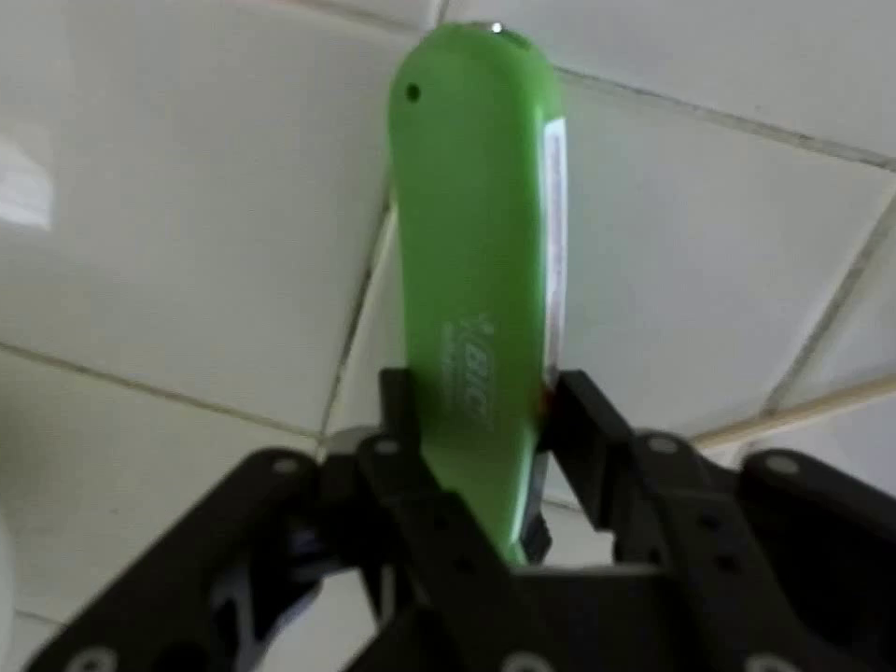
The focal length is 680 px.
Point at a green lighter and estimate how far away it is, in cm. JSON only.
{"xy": [472, 204], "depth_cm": 14.1}
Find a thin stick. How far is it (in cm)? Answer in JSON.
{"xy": [825, 410], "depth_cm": 18.4}
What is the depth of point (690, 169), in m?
0.16
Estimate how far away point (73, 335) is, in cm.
20.0
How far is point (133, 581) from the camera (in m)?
0.09
